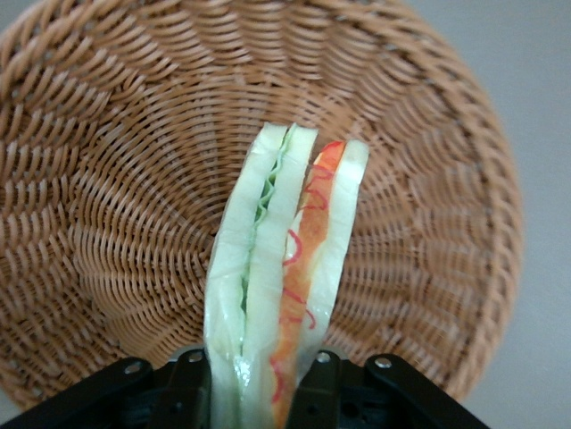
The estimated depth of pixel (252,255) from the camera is 0.129 m.
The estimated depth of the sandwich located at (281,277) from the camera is 0.127 m.
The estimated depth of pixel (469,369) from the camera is 0.185 m.
